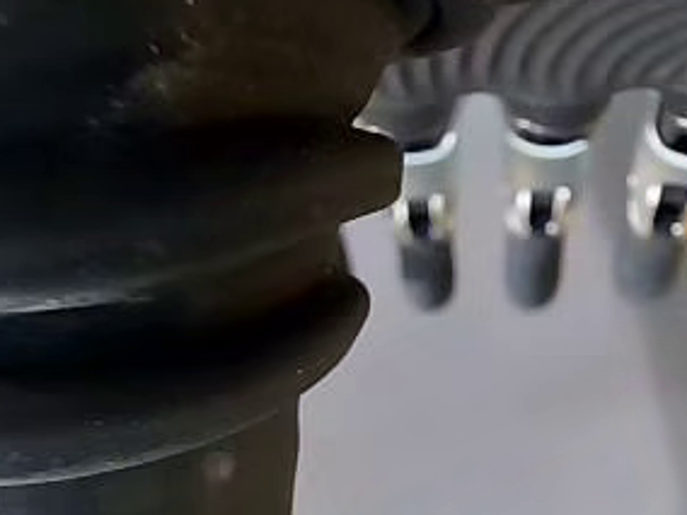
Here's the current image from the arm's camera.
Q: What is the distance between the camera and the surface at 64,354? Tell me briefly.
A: The depth is 6.9 centimetres.
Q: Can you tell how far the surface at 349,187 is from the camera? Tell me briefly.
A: 7.7 centimetres from the camera.
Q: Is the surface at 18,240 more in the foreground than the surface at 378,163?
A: Yep
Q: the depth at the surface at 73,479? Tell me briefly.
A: Depth: 7.4 centimetres.
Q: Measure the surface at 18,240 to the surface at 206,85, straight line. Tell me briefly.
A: I'd say 2.0 centimetres.
